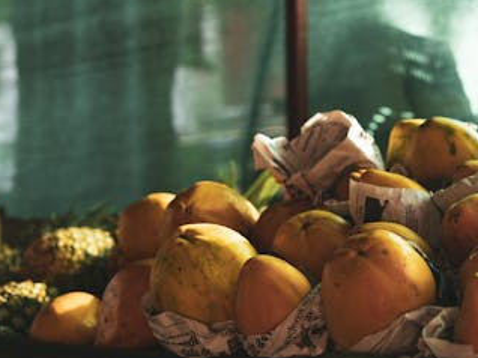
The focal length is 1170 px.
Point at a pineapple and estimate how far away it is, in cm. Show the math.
Pixel: (71, 259)
Opposite edges: (21, 260), (113, 256)
Apparent span = √((113 − 21)² + (260 − 256)²) = 92 px
Actual span ≈ 14.4 cm
Depth = focal length × actual span / apparent span = 1170 × 14.4 / 92 = 183.1 cm
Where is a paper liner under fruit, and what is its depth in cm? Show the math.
Pixel: (232, 340)
Opposite edges: (154, 334), (326, 333)
Apparent span = √((326 − 154)² + (334 − 333)²) = 172 px
Actual span ≈ 19.3 cm
Depth = focal length × actual span / apparent span = 1170 × 19.3 / 172 = 131.3 cm
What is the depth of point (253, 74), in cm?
270.3
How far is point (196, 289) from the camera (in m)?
1.33
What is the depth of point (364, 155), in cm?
157.1
